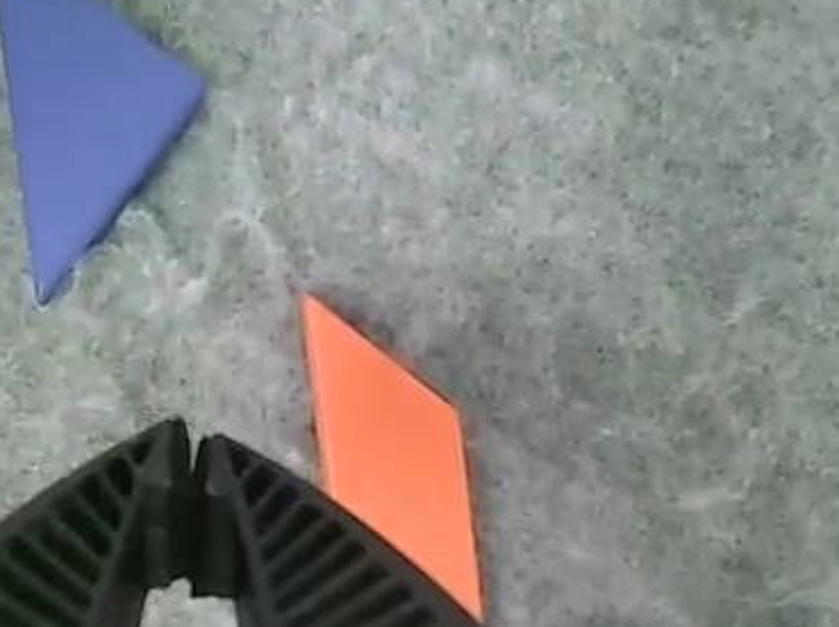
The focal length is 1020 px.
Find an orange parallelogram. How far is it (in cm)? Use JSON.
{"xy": [392, 457], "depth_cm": 18.4}
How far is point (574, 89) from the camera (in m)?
0.198
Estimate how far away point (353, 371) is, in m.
0.184
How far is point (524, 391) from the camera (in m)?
0.193
